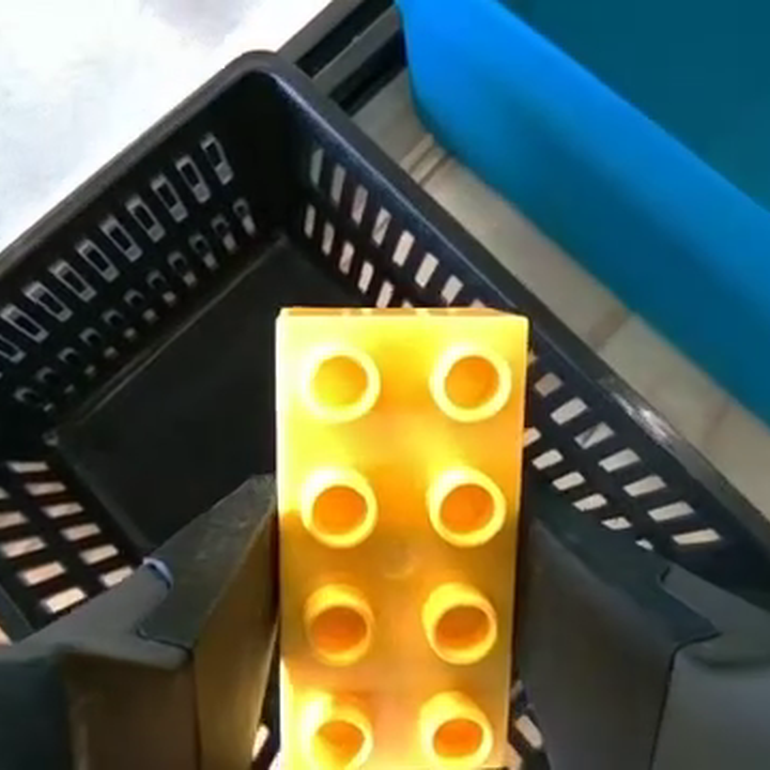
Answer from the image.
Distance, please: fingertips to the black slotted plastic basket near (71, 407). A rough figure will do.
10 cm.
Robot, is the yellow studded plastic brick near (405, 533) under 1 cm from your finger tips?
No.
